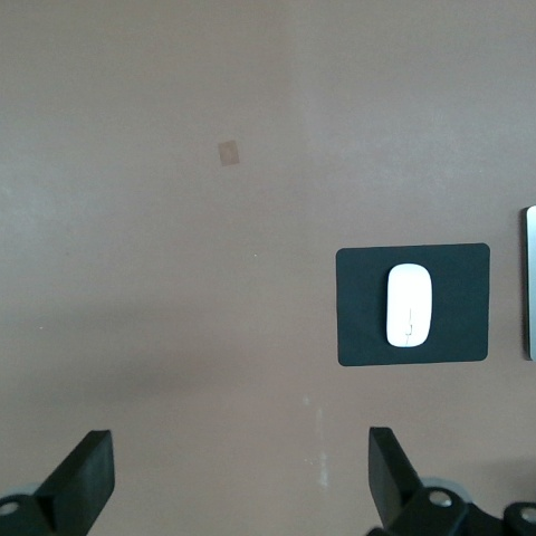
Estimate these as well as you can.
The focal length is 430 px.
What planar move lines the claw up with the mouse near <409, 289>, no forward motion in mm? No need to be exact.
Answer:
192 millimeters right and 4 millimeters up in the gripper's own frame.
how far forward must the claw go to be level with the mouse near <409, 289>
Use mm. No need to be exact.
Answer:
It's 406 millimeters.
